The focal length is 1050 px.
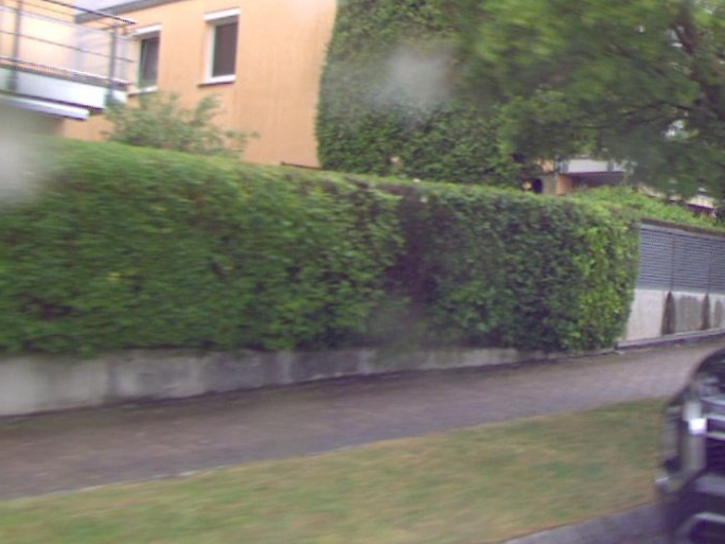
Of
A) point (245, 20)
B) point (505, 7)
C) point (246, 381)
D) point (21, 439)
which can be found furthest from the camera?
point (245, 20)

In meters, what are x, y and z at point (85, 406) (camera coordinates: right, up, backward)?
(-2.37, -1.13, -9.73)

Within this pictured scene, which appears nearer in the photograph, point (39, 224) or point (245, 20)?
point (39, 224)

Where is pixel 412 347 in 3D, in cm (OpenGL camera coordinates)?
(59, -81, -1181)

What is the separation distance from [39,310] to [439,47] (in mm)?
3984

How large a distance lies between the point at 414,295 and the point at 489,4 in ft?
19.7

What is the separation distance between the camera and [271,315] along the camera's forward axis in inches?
406

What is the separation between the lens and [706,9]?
5.47 metres

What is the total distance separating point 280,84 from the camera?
20477 mm

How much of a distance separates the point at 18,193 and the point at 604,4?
5.04 meters

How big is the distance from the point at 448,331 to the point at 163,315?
3.68 meters

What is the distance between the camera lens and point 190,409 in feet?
31.5

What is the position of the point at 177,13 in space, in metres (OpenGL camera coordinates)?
(-3.84, 5.31, -23.18)

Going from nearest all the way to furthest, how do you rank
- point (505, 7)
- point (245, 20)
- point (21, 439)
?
point (505, 7) < point (21, 439) < point (245, 20)

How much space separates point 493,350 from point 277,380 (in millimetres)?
3115

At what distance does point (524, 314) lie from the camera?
42.3 feet

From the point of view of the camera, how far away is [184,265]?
31.3 ft

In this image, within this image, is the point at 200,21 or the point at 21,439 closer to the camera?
the point at 21,439

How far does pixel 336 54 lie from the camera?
1738 cm

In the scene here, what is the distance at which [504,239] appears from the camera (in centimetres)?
1211

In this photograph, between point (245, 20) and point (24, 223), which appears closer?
point (24, 223)

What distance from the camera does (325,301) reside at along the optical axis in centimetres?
1077

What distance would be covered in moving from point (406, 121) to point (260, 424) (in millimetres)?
7676
